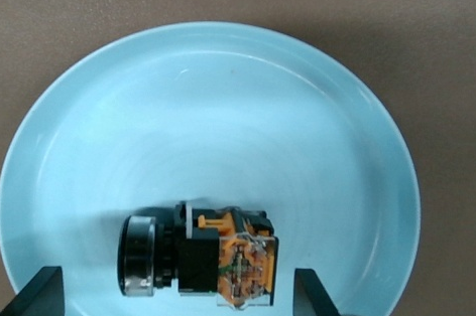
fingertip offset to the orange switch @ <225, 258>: right by 20 mm, then up by 14 mm, then back by 0 mm
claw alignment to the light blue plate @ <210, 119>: right by 14 mm, then up by 71 mm
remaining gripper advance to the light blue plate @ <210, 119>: 19 mm
